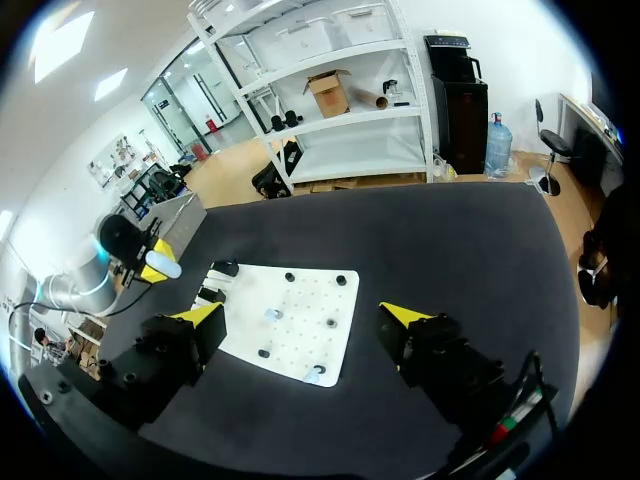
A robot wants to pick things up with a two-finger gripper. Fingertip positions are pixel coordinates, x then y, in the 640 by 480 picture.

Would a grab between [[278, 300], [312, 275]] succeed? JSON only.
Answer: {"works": false, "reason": "misses"}

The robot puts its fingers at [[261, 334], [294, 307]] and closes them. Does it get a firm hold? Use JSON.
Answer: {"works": false, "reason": "slips"}

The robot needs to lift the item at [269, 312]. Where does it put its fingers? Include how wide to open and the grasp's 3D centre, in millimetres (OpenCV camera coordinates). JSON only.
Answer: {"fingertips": [[257, 327], [291, 303]], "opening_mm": 62, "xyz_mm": [-47, 117, 280]}

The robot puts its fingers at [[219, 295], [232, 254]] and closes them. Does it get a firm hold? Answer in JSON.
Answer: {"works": false, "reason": "blocked"}

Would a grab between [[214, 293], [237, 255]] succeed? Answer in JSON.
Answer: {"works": false, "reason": "blocked"}

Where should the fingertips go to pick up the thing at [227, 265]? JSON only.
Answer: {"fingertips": [[230, 283], [240, 259]]}

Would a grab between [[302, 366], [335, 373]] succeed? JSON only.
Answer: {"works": false, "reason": "slips"}

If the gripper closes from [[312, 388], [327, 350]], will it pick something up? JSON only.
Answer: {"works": true}

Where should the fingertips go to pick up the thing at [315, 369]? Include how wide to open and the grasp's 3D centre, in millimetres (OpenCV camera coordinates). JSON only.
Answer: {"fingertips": [[319, 358], [319, 381]], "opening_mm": 29, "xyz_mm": [14, 162, 212]}

